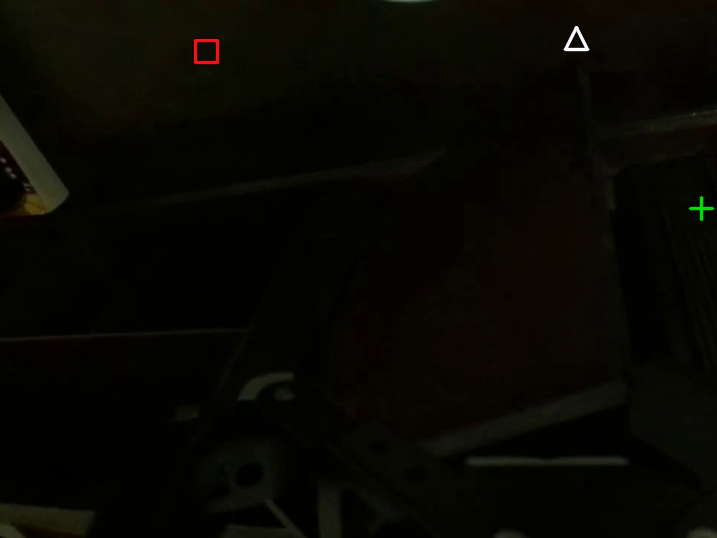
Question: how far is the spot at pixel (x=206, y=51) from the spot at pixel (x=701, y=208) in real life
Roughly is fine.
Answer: Around 31 centimeters.

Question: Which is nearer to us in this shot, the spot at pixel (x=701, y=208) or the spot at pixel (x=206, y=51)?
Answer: That's the spot at pixel (x=701, y=208).

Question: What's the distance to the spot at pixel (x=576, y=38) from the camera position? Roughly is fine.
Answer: About 29 centimeters from the camera.

